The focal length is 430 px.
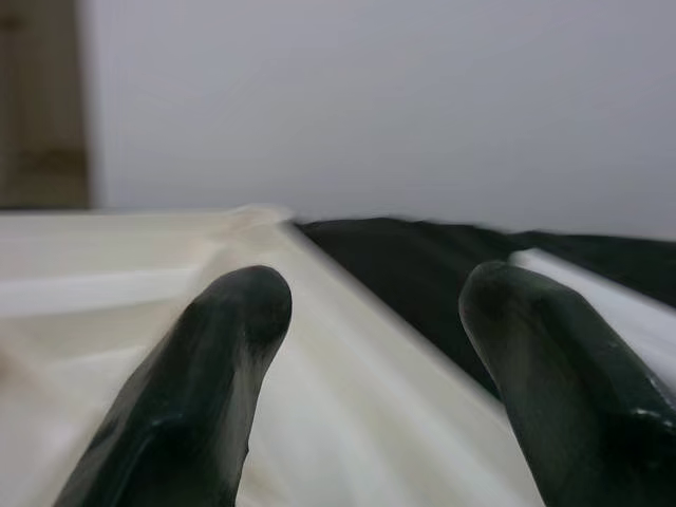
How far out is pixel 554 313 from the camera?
7.1 centimetres

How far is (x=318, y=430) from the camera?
23.7 centimetres

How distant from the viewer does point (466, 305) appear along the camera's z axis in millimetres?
101

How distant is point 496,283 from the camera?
0.089 metres

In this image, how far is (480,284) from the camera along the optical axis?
9.6 cm

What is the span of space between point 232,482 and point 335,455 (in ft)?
0.558

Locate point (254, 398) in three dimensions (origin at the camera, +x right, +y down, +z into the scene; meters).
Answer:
(-0.017, 0.028, 0.083)

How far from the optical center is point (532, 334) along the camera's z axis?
0.073 metres

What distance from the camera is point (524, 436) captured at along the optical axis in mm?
77

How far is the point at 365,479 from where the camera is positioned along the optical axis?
0.702ft

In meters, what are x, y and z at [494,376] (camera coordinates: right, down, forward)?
(0.031, 0.026, 0.089)

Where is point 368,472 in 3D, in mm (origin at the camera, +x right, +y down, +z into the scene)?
(13, 111, 218)

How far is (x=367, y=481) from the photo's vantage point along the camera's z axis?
21.4 centimetres
